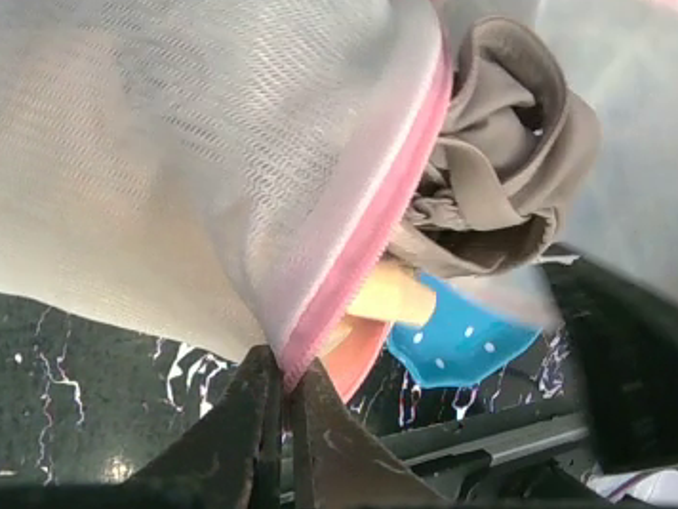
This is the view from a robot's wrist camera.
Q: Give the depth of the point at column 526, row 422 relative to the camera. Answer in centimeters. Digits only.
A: 59.1
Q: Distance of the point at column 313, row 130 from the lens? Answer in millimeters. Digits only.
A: 136
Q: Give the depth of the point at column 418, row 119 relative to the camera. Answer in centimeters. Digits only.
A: 13.5
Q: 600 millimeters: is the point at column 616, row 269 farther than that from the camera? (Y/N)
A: N.
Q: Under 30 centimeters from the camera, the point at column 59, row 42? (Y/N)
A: Y.
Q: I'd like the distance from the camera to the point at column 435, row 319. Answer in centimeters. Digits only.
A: 44.3
